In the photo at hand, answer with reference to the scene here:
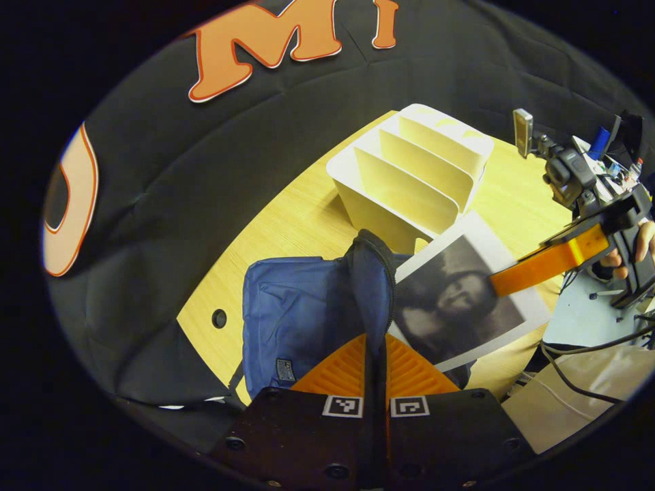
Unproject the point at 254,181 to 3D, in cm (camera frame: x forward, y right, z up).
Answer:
(50.9, -18.8, 17.9)

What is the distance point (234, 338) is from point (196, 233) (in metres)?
0.288

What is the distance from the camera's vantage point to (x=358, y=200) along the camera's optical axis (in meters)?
0.363

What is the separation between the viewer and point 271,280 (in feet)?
1.196

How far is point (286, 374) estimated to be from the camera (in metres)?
0.281

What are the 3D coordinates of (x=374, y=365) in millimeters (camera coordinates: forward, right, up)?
(95, 21, -70)

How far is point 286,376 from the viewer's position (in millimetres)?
279

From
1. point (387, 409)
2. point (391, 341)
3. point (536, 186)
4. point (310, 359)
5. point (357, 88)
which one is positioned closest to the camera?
point (387, 409)

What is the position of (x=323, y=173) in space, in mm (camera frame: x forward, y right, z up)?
(609, -17, 238)

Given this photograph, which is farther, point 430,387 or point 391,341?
point 391,341

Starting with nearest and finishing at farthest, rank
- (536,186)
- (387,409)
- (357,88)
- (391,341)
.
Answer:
(387,409), (391,341), (536,186), (357,88)

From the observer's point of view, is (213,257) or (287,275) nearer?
(287,275)

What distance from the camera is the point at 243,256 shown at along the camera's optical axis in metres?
0.545

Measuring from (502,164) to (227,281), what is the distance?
0.857m

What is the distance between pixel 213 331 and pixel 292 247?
327 mm

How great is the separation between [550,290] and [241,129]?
75.8 cm

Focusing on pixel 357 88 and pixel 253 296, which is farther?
pixel 357 88

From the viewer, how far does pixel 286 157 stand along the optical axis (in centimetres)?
53.4

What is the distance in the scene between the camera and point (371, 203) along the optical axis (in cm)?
33.6

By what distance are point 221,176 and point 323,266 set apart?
0.313 metres

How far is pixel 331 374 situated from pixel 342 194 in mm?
349

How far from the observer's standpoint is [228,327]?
461 mm

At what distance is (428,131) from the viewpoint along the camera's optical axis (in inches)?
15.48
